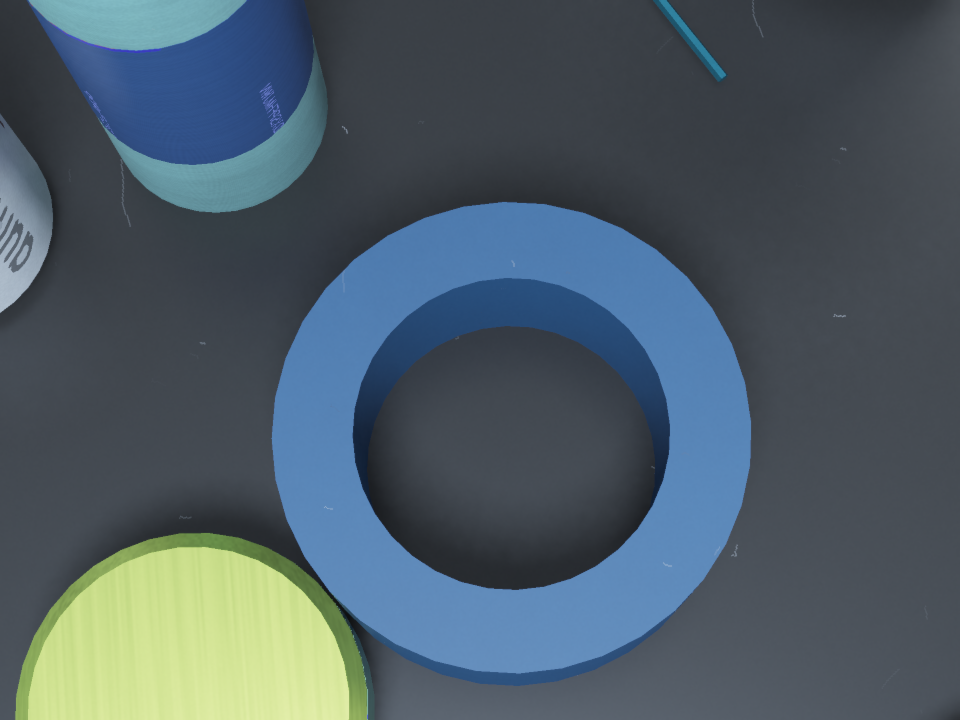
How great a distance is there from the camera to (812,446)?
1.655 feet

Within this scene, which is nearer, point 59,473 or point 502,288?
point 502,288

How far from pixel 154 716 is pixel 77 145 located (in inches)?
6.44

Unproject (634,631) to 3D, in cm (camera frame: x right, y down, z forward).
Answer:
(3.6, 6.3, 44.6)

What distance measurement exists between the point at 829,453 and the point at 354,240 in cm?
13.9

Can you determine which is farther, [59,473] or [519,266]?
[59,473]

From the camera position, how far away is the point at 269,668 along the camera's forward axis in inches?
18.05

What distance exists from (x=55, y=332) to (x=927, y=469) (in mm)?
235

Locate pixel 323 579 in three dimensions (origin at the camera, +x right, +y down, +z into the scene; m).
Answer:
(-0.037, 0.052, 0.450)

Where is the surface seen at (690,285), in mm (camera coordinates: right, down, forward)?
(51, -18, 465)

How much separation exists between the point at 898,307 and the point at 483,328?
0.365 ft

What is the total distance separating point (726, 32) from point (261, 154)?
13.6 centimetres

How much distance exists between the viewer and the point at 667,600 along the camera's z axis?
1.469 feet

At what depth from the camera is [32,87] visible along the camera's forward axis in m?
0.531

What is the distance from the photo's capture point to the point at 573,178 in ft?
1.713

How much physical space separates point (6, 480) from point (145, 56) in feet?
0.474

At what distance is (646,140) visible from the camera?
0.524m

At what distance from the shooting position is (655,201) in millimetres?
520

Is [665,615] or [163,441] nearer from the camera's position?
[665,615]

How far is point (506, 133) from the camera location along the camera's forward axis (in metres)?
0.525

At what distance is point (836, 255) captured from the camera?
516mm
